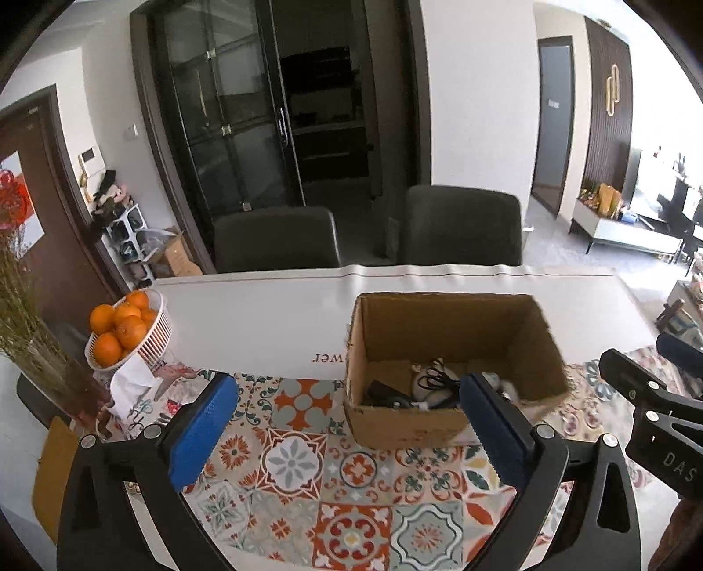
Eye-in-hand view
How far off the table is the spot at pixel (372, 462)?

0.0 centimeters

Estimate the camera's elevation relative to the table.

37.9 centimeters

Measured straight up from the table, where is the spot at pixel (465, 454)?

0.0 centimeters

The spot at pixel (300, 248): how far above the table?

2.7 centimeters

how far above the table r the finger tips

26.5 centimeters

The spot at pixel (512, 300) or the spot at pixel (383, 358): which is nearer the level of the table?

The spot at pixel (383, 358)

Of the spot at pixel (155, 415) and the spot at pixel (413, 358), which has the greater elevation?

The spot at pixel (155, 415)

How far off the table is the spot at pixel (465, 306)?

14.0 centimeters

